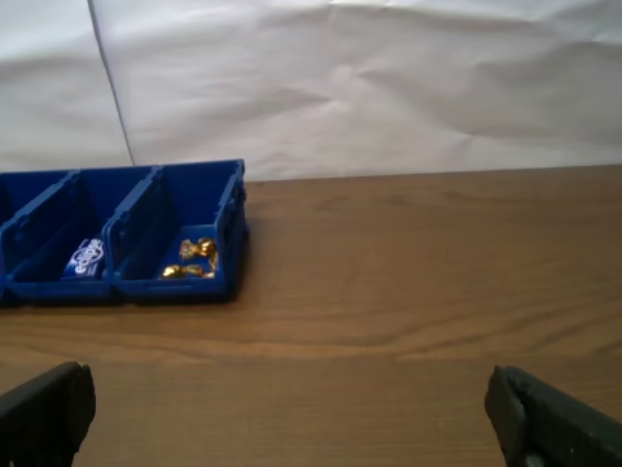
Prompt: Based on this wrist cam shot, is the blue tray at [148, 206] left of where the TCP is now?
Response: Yes.

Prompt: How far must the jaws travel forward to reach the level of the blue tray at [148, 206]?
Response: 30.7cm ahead.

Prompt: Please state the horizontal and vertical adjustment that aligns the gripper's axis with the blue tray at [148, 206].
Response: Shift 15.0cm left and 9.8cm down.

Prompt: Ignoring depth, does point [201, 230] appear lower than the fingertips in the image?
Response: No.

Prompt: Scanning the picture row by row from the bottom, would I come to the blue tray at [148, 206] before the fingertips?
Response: No.

